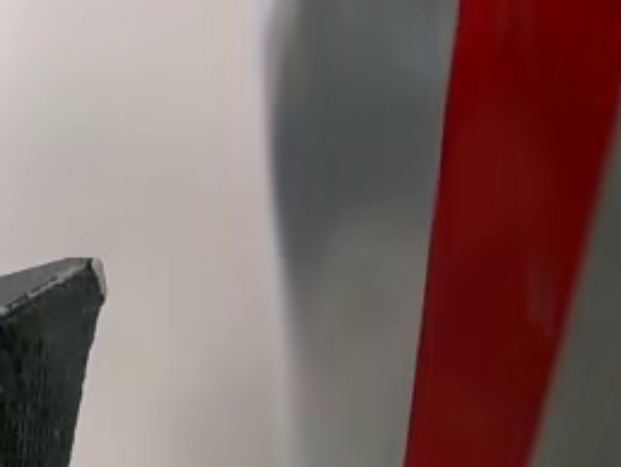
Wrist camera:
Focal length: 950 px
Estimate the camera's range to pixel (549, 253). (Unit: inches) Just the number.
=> 2.6
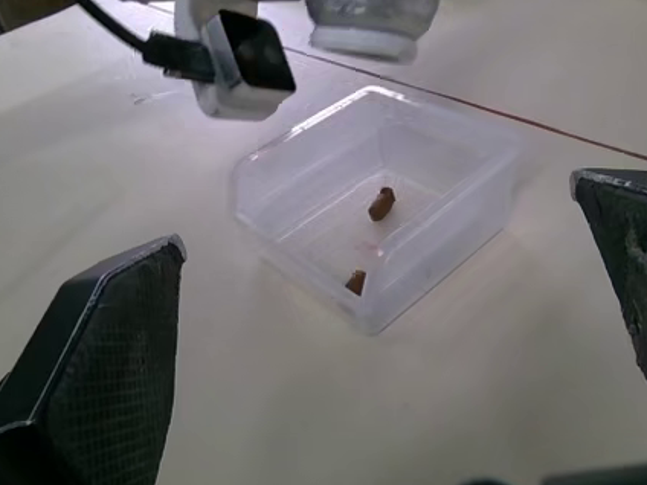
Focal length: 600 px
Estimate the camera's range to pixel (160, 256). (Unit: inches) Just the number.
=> 3.8
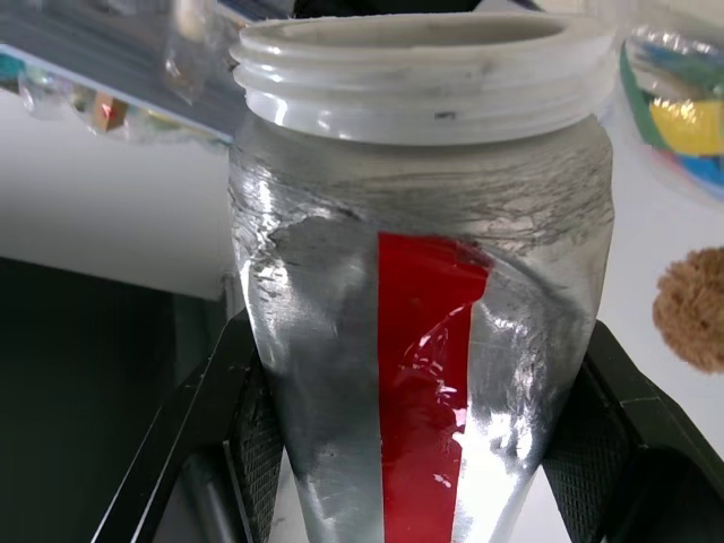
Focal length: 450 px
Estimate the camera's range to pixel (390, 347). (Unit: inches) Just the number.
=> 2.3
